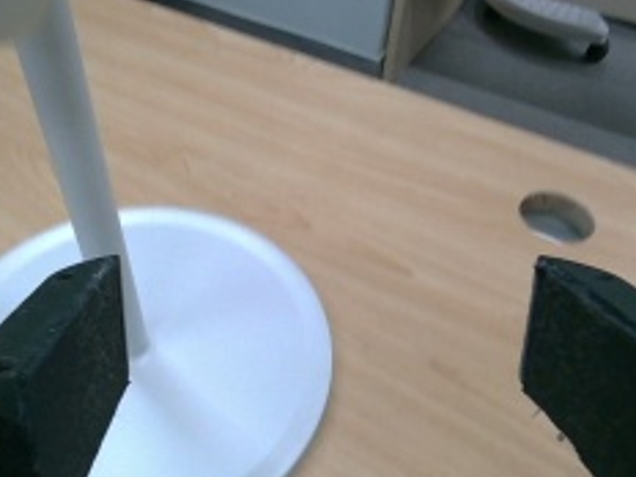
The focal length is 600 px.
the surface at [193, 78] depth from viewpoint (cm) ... 51.0
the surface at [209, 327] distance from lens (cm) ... 31.8
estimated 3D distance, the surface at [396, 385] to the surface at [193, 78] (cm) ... 32.7
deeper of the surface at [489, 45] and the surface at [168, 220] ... surface at [489, 45]
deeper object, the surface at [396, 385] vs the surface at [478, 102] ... surface at [478, 102]
